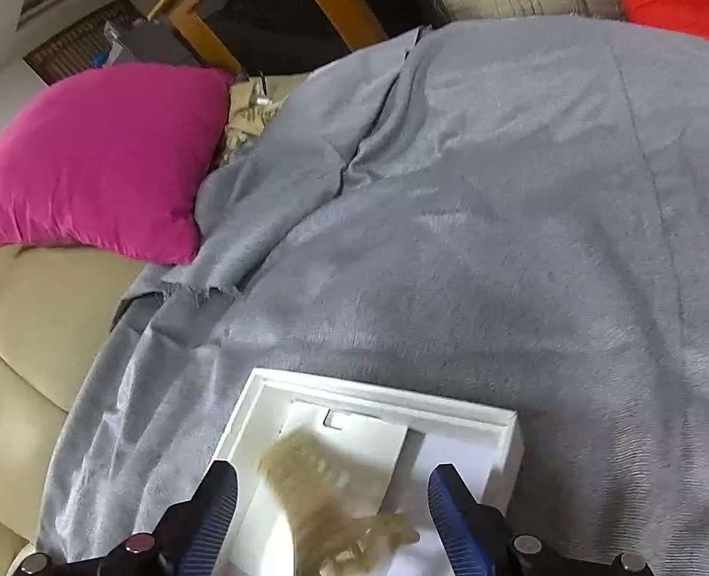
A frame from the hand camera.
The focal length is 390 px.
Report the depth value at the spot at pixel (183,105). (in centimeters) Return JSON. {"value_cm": 47}
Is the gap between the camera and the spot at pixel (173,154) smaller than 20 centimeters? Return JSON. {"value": false}
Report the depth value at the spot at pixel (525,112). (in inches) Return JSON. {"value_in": 13}
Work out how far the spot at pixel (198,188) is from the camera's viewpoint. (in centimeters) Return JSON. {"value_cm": 44}
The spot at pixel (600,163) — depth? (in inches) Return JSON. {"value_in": 10}
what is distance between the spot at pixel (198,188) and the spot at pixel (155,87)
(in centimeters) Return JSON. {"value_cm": 20}
